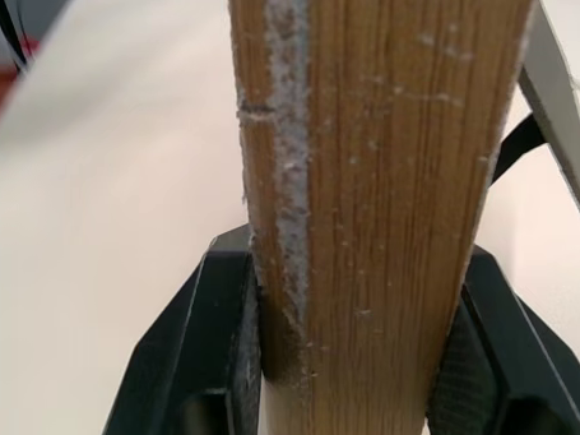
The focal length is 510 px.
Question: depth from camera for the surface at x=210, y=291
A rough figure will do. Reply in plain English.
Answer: 3 inches from the camera.

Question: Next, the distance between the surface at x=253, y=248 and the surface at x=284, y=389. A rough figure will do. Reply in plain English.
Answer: Around 1 inch.

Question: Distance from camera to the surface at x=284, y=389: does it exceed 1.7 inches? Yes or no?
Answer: Yes.

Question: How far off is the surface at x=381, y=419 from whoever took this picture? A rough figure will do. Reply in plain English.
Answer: Depth: 3 inches.

